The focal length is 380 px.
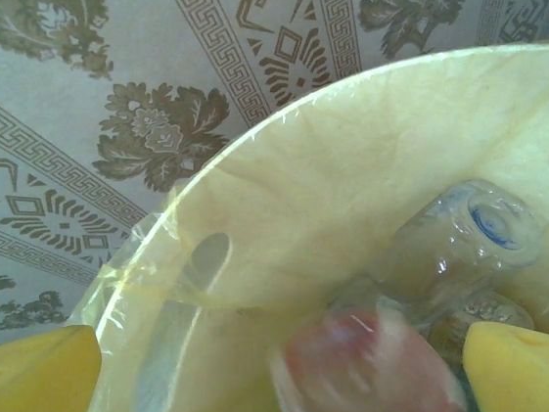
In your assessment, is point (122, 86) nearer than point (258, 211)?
Yes

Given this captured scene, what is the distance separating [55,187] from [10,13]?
0.079 meters

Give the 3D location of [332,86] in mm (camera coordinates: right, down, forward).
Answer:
(23, -48, 152)

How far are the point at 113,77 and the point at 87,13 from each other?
0.084ft

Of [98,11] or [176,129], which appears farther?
[176,129]

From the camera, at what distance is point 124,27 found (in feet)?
0.437

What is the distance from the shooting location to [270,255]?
8.13 inches

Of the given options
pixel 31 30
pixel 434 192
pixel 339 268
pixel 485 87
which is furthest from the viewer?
pixel 339 268

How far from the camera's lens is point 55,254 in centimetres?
20.7

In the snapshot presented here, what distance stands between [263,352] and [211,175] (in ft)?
0.426

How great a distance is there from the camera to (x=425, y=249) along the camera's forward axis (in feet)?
0.706

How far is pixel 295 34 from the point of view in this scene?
16.6cm

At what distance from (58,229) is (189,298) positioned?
81 mm

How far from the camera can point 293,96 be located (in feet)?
0.638

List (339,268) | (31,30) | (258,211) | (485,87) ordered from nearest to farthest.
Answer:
(31,30), (485,87), (258,211), (339,268)

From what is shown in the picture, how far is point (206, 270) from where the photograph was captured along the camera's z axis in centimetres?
17.6

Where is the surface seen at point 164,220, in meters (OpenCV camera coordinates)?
(-0.041, 0.006, 0.144)

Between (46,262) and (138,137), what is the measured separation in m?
0.097

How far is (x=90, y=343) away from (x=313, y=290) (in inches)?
7.32

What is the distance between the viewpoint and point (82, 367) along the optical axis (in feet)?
0.285

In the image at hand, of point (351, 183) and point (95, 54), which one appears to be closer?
point (95, 54)

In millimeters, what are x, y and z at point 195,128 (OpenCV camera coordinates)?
(-38, -37, 183)

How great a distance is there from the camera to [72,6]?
121 mm
